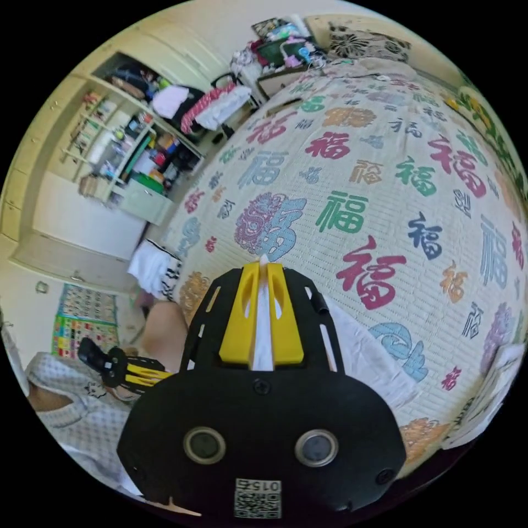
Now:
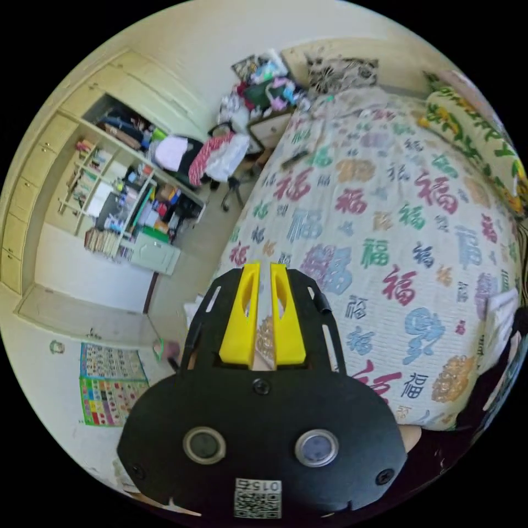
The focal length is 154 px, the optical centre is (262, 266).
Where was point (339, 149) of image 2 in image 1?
[338, 99]
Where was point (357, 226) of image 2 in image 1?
[327, 174]
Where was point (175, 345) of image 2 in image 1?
[149, 295]
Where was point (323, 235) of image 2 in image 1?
[277, 181]
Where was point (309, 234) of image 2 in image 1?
[262, 179]
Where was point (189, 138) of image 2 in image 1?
[191, 88]
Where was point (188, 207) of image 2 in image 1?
[184, 157]
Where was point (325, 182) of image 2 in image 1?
[305, 125]
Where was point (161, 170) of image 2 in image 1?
[161, 119]
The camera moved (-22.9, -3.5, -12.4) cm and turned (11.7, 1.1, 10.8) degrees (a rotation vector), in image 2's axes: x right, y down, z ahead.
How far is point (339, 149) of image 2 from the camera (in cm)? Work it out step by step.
In image 1: (338, 99)
Lens distortion: too large to triangulate
Depth ≈ 60.9 cm
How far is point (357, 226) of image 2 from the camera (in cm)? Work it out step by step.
In image 1: (327, 174)
Lens distortion: too large to triangulate
Depth ≈ 47.7 cm
